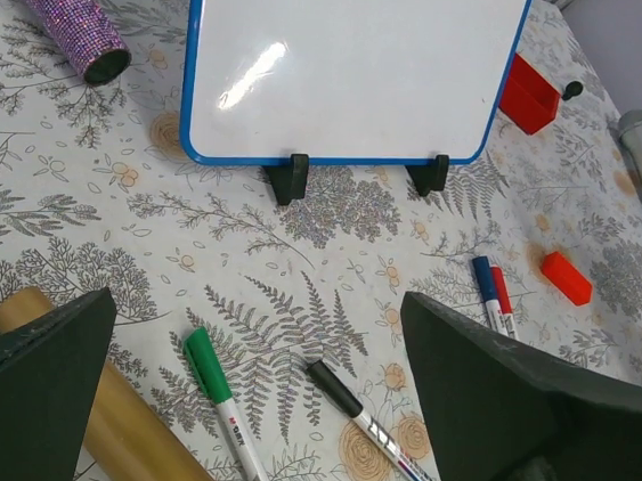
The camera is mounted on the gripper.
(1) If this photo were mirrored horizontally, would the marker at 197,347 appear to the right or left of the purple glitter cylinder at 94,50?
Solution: left
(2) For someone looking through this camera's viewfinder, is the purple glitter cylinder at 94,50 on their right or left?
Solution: left
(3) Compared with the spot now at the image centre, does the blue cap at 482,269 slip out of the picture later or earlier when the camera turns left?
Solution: earlier
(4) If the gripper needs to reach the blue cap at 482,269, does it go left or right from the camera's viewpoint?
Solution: right
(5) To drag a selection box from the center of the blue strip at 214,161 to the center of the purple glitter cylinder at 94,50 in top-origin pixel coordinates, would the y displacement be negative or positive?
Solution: negative
